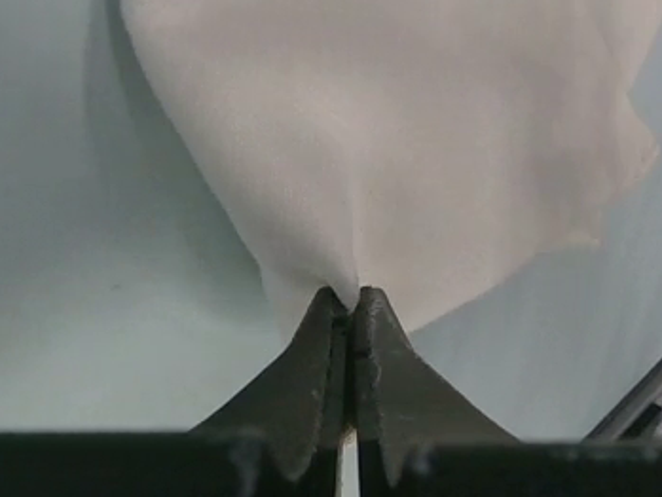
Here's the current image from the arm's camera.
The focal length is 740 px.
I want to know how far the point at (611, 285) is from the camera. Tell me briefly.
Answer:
Somewhere near 432 millimetres.
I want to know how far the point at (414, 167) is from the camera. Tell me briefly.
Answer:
Somewhere near 203 millimetres.
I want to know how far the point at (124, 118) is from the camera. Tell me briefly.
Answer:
Somewhere near 137 millimetres.
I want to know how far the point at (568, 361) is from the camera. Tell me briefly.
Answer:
Somewhere near 422 millimetres.
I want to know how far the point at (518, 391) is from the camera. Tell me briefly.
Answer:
Somewhere near 376 millimetres.
